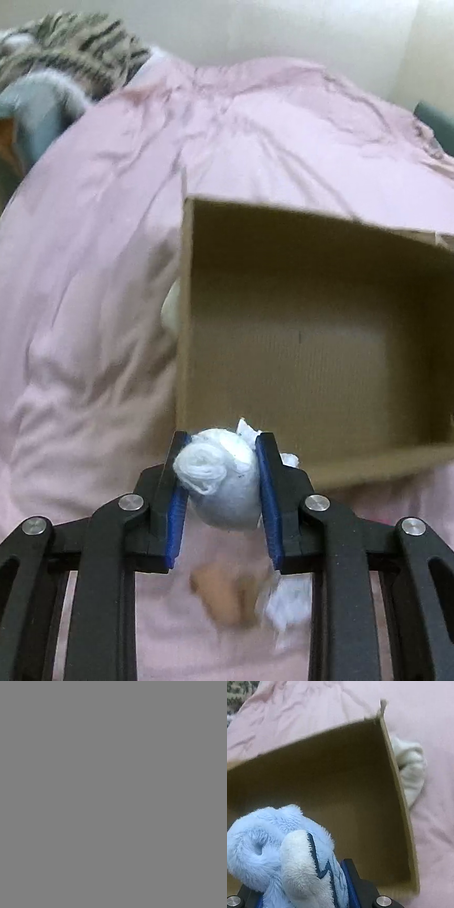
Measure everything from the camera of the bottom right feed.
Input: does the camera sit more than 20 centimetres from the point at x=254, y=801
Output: yes
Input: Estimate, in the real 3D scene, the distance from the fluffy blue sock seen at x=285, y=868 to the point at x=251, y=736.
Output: 64.4 centimetres
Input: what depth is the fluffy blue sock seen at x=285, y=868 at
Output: 7.3 centimetres
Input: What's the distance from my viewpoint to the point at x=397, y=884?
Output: 22.3 centimetres
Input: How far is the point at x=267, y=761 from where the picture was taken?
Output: 25.6 centimetres
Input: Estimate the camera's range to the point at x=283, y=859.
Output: 7.6 centimetres
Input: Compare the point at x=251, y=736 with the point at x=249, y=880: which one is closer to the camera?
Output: the point at x=249, y=880
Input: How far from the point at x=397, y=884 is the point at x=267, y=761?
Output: 23.3 centimetres
